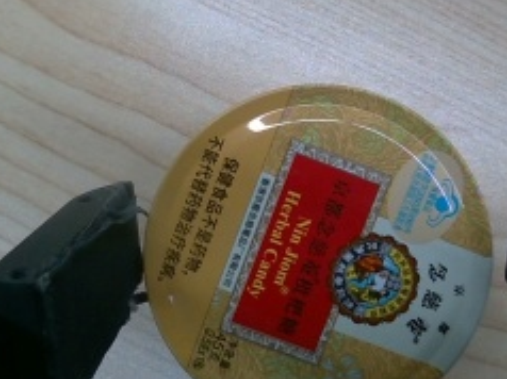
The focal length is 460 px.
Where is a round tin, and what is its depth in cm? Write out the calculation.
Pixel: (320, 233)
Edge pixels: (145, 256), (488, 256)
Apparent size = 488 - 145 = 343 px
Physical size ≈ 6.6 cm
Distance from the camera = focal length * physical size / apparent size = 460 * 6.6 / 343 = 8.9 cm
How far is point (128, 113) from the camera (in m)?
0.112
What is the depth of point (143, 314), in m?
0.114
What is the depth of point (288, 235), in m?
0.090
